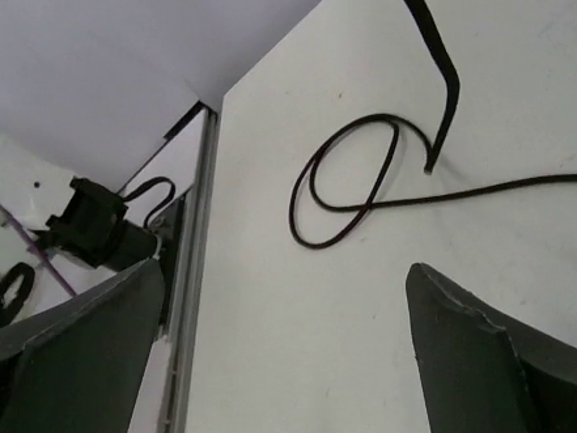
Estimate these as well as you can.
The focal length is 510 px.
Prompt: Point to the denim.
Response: not in the image

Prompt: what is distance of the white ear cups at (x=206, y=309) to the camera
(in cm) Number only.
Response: not found

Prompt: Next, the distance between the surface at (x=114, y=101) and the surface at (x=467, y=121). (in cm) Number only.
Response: 63.9

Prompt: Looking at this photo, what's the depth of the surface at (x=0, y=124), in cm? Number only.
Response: 85.6

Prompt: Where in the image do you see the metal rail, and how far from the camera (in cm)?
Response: (x=190, y=288), 57.4 centimetres

